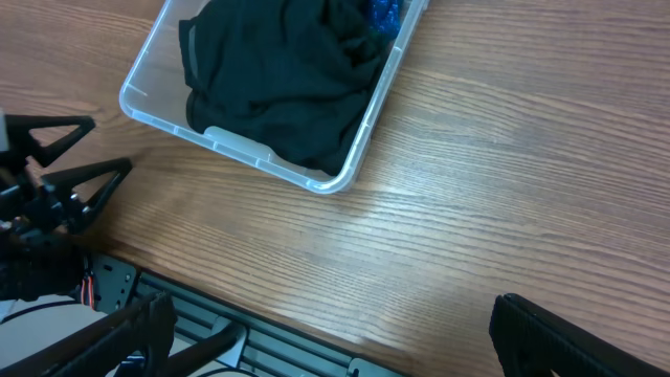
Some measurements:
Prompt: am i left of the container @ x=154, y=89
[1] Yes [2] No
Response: [2] No

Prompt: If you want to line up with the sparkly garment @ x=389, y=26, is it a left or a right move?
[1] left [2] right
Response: [2] right

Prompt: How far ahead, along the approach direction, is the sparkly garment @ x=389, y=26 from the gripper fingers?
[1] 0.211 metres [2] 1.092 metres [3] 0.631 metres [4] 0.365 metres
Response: [4] 0.365 metres

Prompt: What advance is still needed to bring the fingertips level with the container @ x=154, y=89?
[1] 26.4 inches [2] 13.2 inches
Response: [2] 13.2 inches

